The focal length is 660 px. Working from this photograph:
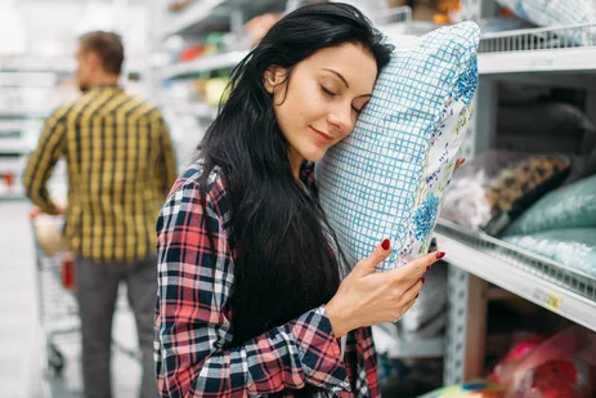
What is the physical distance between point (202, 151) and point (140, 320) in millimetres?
1760

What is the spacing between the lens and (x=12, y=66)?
1002 cm

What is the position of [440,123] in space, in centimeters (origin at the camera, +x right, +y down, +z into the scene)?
(22, -12, 105)

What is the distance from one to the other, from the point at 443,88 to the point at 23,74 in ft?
34.4

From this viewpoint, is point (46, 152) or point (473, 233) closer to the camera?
point (473, 233)

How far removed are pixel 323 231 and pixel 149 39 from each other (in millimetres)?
5249

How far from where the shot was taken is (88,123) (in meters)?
2.55

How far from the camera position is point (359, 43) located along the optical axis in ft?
3.50

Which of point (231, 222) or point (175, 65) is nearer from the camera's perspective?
point (231, 222)

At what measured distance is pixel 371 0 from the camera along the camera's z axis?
2.25 metres

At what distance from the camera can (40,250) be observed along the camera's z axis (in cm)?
304

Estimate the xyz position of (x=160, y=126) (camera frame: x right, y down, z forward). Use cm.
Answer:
(-57, -30, 270)

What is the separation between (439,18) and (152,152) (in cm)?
132

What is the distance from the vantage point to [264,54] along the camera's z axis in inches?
42.9

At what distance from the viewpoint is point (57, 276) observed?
9.89 ft

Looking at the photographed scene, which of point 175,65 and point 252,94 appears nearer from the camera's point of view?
point 252,94

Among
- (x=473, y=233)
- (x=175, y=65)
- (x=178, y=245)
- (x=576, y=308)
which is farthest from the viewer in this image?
(x=175, y=65)

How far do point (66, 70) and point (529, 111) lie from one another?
945cm

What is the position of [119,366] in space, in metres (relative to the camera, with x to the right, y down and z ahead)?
(-1.00, 0.93, 3.63)

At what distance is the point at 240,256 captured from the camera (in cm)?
107

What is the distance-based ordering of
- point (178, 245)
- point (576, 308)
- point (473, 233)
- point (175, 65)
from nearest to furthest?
point (178, 245) < point (576, 308) < point (473, 233) < point (175, 65)

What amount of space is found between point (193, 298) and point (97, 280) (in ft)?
5.81

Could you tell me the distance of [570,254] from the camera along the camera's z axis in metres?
1.32
